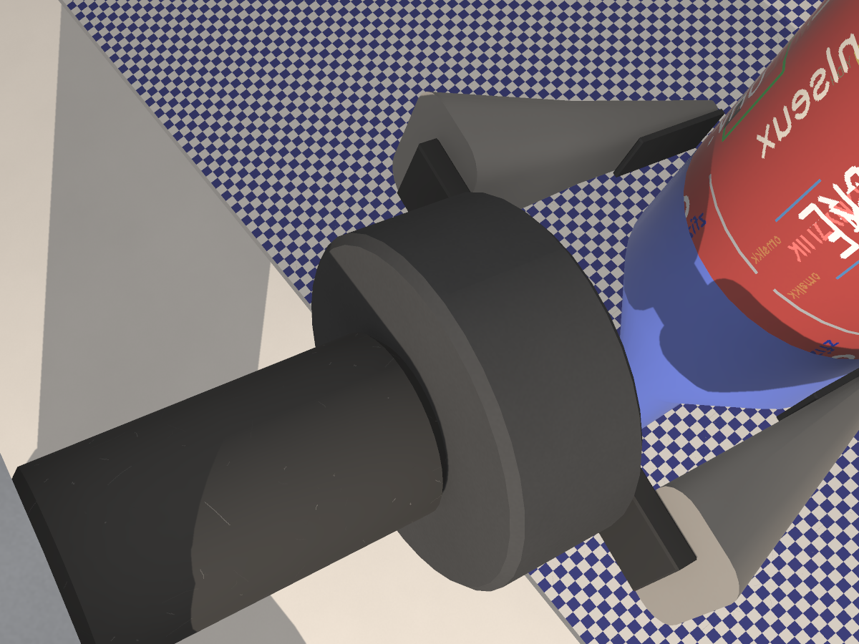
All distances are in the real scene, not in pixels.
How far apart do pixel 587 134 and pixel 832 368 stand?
0.09 meters

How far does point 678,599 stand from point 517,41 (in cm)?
130.8

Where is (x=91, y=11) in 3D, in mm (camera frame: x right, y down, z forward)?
(-515, -472, 1562)

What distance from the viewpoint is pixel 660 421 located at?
125.8cm

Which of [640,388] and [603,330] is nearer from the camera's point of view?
[603,330]

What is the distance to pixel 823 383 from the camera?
0.918 ft

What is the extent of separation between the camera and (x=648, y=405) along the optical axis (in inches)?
13.84

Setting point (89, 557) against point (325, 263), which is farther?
point (325, 263)

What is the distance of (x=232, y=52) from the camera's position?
1506 mm

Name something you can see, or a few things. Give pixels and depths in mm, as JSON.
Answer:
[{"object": "bottle", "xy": [756, 241], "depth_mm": 246}]

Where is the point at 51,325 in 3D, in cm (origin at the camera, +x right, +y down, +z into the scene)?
(-19.5, 0.2, 53.0)

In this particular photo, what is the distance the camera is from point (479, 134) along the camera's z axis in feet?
0.78

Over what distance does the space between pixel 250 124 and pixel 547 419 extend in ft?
4.39

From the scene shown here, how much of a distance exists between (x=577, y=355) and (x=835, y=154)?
0.247ft

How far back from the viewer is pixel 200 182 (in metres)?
0.55

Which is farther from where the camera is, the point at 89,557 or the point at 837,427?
the point at 837,427

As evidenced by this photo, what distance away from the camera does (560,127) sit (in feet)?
0.83

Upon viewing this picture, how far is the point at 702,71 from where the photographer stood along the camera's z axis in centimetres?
139.9
